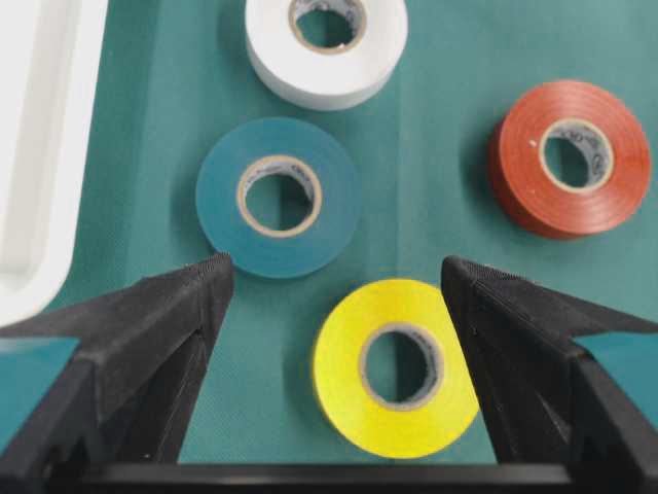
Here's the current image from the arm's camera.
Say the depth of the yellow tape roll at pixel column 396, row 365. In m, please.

Roughly 0.292 m.

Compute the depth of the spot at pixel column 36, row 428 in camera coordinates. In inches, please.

I'd say 3.5 in.

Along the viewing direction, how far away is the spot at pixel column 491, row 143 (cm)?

It's 31.1 cm away.

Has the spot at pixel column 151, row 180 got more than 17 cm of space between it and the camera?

Yep.

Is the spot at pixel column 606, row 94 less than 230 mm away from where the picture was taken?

Nope.

